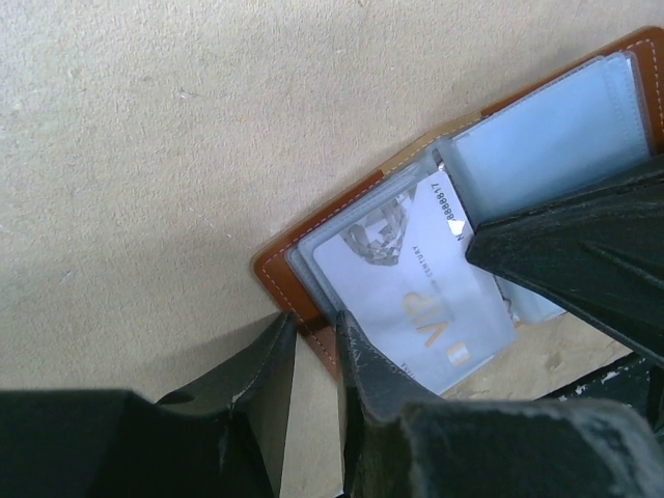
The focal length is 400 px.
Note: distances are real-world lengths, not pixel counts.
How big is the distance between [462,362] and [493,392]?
6.4 centimetres

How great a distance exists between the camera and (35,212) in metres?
0.109

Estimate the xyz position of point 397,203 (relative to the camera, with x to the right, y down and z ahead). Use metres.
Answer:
(0.021, -0.017, 0.140)

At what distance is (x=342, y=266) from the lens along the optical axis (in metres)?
0.141

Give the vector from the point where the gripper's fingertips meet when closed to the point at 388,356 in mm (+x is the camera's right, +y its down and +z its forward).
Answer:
(29, 16, 12)

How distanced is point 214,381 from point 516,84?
15.8cm

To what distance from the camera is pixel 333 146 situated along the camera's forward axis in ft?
0.455

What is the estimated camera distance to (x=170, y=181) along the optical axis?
0.396ft

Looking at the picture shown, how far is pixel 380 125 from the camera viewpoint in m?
0.144

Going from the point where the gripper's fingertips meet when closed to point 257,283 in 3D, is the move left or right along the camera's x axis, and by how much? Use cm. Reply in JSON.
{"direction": "left", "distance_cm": 2.0}

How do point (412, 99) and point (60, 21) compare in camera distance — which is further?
point (412, 99)

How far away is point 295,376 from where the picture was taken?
161 millimetres

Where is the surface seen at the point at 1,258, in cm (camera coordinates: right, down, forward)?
(-9.2, 0.2, 10.9)

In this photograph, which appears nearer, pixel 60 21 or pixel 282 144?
pixel 60 21

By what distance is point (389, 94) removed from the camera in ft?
0.464

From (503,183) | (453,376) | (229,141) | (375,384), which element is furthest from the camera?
(453,376)

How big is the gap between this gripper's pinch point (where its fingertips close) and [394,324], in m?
0.031

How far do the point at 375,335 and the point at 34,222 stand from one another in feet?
0.377

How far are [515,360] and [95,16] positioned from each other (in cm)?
23.0

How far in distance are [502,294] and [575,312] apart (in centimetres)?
3.4

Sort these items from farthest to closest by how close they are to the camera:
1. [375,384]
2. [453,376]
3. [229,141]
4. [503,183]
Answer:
[453,376], [503,183], [229,141], [375,384]

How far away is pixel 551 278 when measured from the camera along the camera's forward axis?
0.137 m

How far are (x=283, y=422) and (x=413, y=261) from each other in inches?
2.79

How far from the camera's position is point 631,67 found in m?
0.129

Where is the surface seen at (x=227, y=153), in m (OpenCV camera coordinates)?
(-0.034, -0.031, 0.125)

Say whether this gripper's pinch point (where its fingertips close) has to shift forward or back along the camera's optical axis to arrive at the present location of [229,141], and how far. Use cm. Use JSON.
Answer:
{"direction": "back", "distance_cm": 2.4}

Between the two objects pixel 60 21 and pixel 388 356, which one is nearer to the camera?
pixel 60 21
